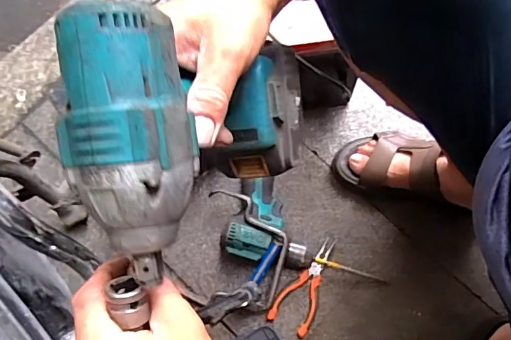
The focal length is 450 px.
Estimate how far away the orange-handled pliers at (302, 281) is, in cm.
70.4
